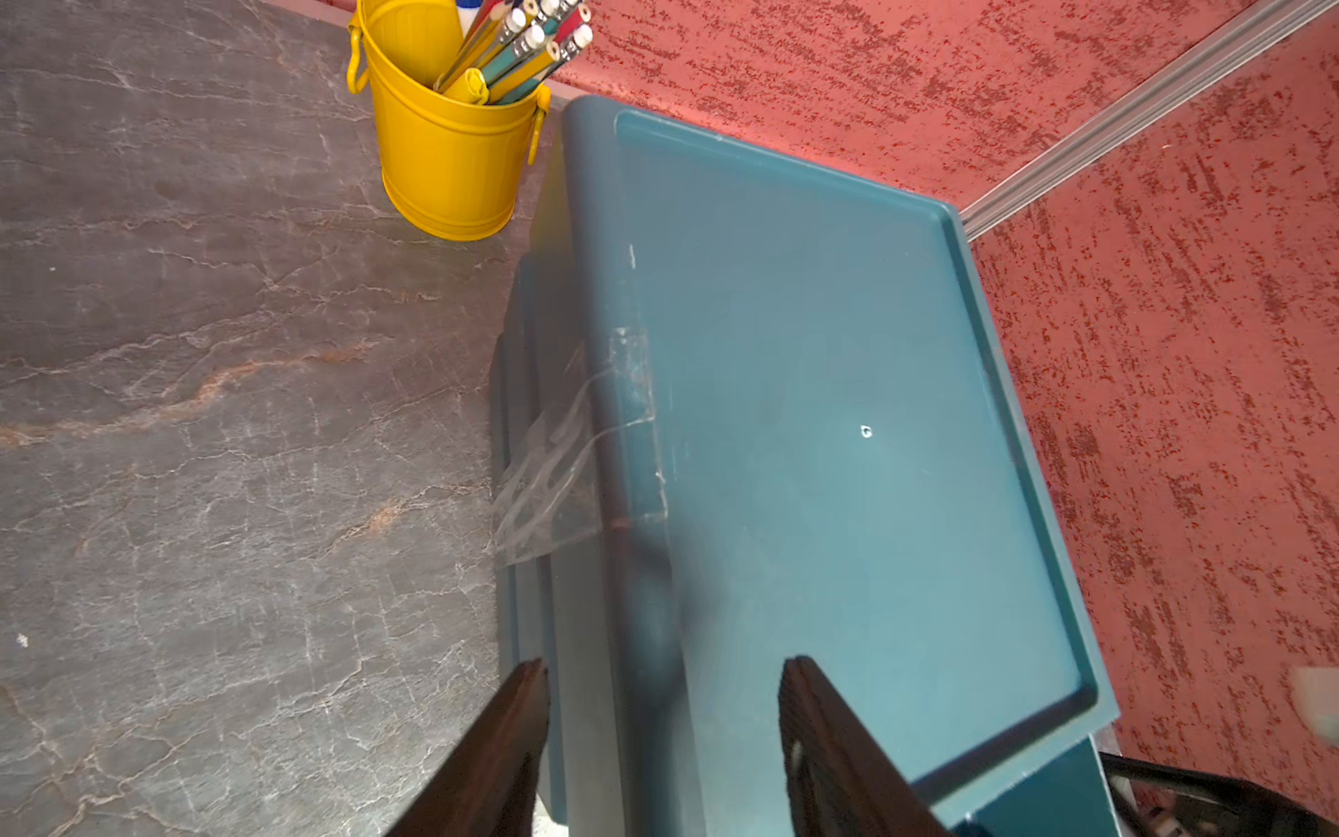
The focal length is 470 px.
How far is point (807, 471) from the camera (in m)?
0.142
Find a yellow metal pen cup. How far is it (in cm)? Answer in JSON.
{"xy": [457, 149], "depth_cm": 27.6}
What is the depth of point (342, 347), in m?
0.298
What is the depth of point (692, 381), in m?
0.132
